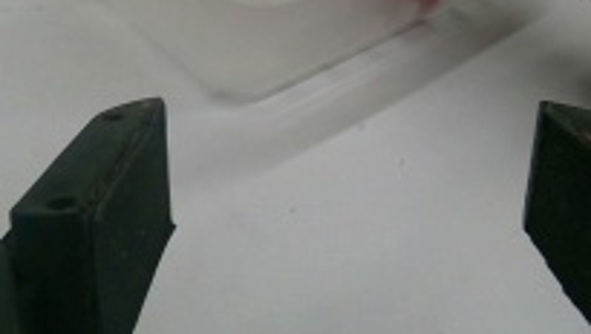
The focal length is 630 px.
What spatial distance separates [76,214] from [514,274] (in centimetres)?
17.7

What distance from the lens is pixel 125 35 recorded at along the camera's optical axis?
273 millimetres

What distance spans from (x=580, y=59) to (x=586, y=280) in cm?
26.4

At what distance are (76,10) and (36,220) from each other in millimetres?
238

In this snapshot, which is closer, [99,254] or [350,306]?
[99,254]

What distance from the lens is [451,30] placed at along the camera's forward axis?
1.045ft

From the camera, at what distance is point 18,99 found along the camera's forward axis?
0.773ft

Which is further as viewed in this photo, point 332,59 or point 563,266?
point 332,59

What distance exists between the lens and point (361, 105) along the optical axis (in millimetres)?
265

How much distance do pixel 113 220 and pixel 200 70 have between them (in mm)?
180

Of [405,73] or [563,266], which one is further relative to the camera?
[405,73]

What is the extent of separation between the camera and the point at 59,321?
7.2cm

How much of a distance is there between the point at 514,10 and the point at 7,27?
26.1cm

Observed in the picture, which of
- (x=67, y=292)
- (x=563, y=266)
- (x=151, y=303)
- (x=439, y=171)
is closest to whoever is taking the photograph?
(x=67, y=292)

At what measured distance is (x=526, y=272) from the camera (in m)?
0.215

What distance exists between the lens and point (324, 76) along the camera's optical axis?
274 mm

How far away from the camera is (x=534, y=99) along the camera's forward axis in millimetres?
286

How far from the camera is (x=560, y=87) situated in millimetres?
297

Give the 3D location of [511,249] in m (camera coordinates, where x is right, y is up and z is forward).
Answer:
(0.075, -0.028, 0.222)

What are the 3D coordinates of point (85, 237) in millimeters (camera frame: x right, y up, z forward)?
(-23, -8, 69)

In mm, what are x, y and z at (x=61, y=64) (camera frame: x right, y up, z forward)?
(-96, 42, 253)

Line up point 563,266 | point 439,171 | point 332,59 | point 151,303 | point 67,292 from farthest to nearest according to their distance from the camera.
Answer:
point 332,59 → point 439,171 → point 151,303 → point 563,266 → point 67,292

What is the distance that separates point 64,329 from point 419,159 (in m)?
0.191
